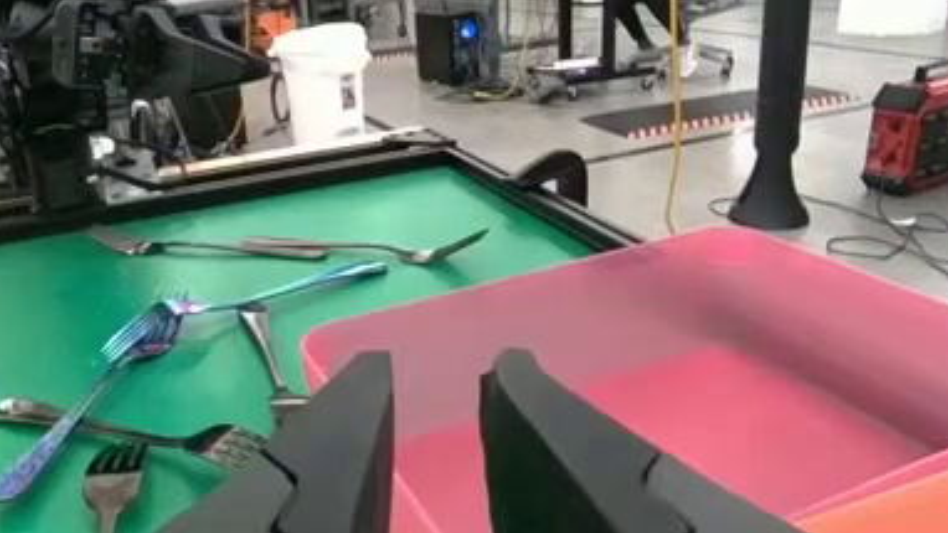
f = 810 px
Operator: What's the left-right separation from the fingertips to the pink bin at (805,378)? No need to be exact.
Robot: right by 20 centimeters
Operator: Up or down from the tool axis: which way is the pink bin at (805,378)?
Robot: down
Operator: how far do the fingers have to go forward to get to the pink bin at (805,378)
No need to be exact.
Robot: 24 centimeters
